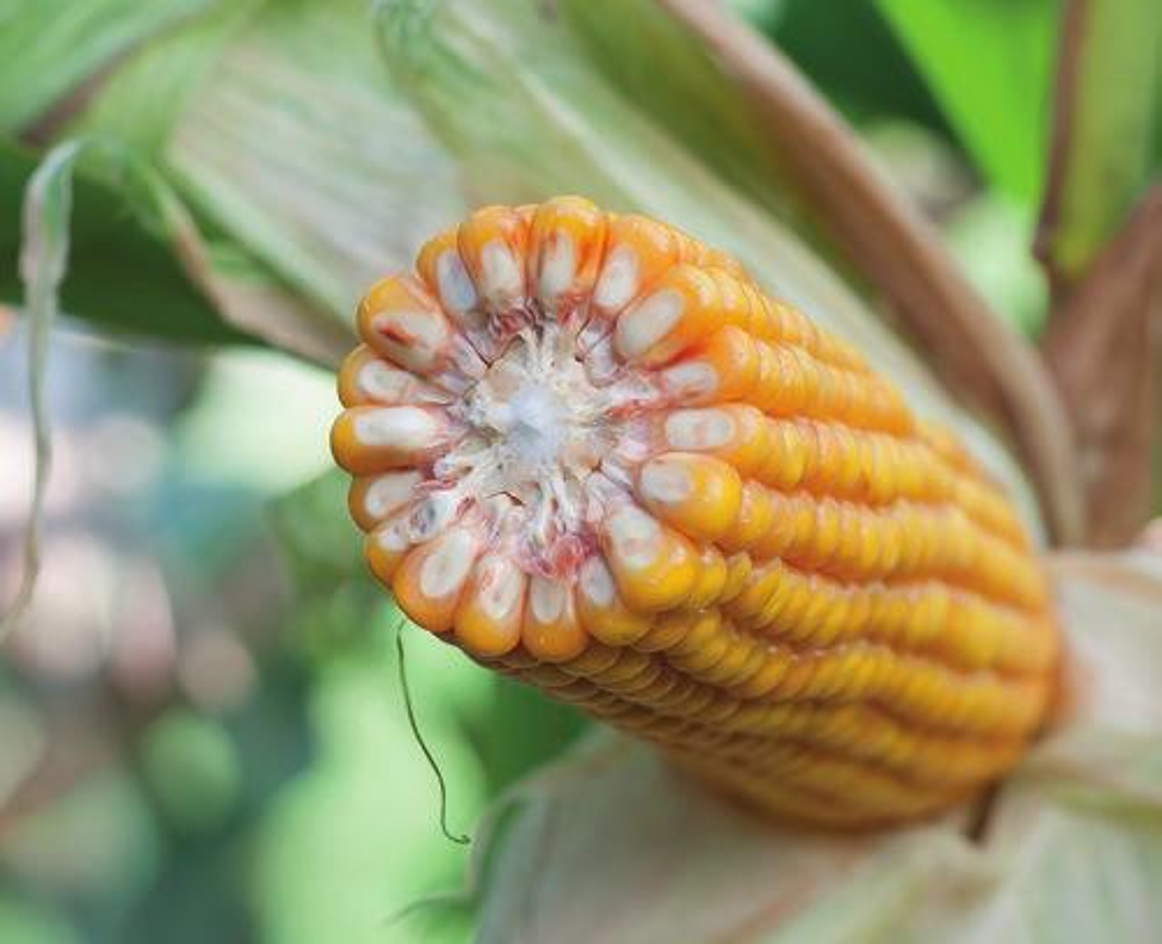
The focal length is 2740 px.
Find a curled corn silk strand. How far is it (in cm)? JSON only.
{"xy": [420, 736], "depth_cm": 34.8}
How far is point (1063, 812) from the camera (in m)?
0.41
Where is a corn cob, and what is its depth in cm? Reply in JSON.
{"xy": [687, 518], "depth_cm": 30.3}
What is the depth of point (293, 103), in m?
0.42
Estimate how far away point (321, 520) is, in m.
0.46
